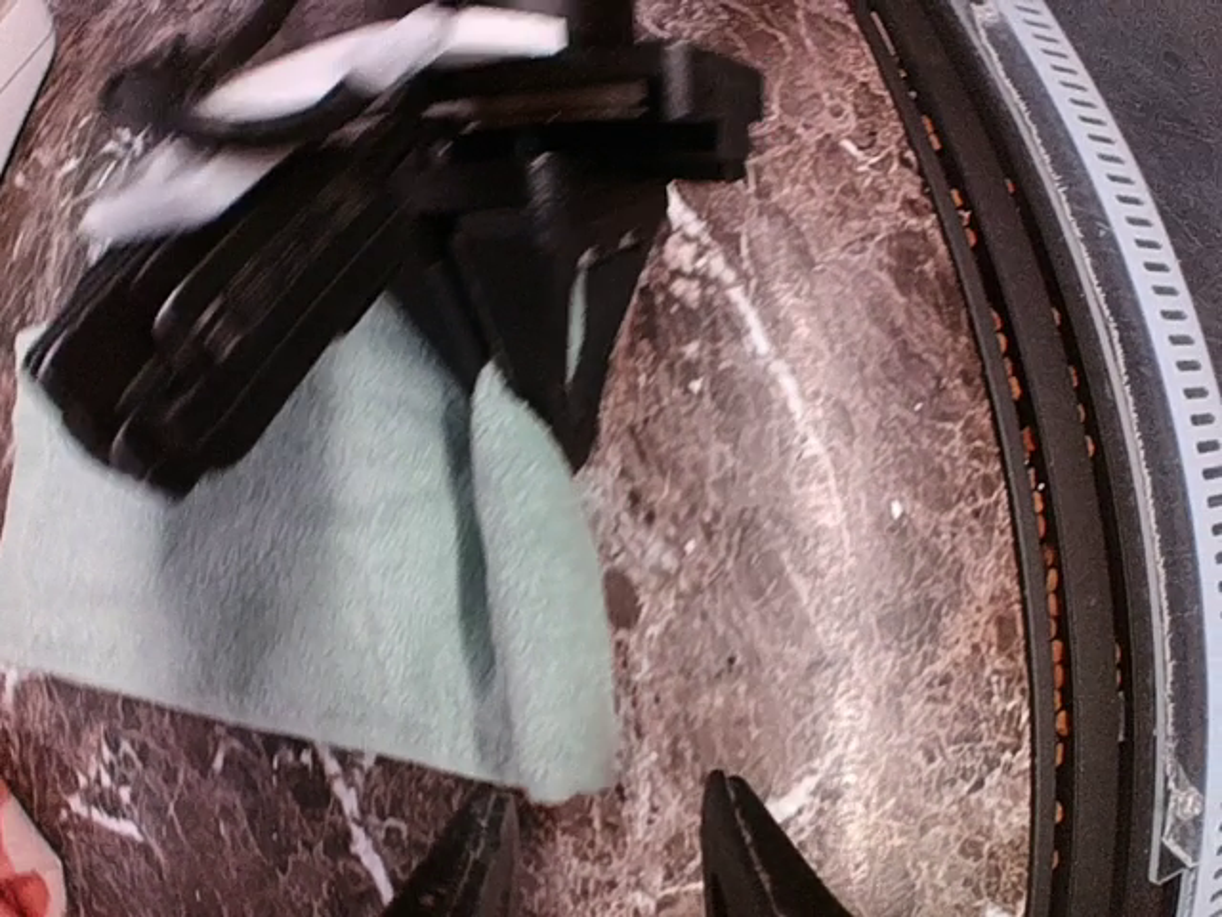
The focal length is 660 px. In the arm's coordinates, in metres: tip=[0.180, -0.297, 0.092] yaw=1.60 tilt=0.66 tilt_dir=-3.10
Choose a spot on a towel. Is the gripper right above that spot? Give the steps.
Towel: at (379, 587)
Spot straight below the gripper: (612, 760)
Gap right in the picture ≈ -0.061 m
Gap up in the picture ≈ 0.039 m
Picture right, in the arm's axes = (cos(yaw), sin(yaw)) = (cos(1.60), sin(1.60)) = (-0.029, 1.000)
Picture up, in the arm's axes = (-sin(yaw), cos(yaw)) = (-1.000, -0.029)
Move = gap right * picture right + gap up * picture up = -0.061 * (-0.029, 1.000) + 0.039 * (-1.000, -0.029) = (-0.037, -0.062) m
New position = tip + move = (0.180, -0.297) + (-0.037, -0.062) = (0.143, -0.359) m
Length of the move = sqrt((-0.037)^2 + (-0.062)^2) = 0.072 m
Lined up (within 0.02 m)? 0.072 >= 0.02, so no
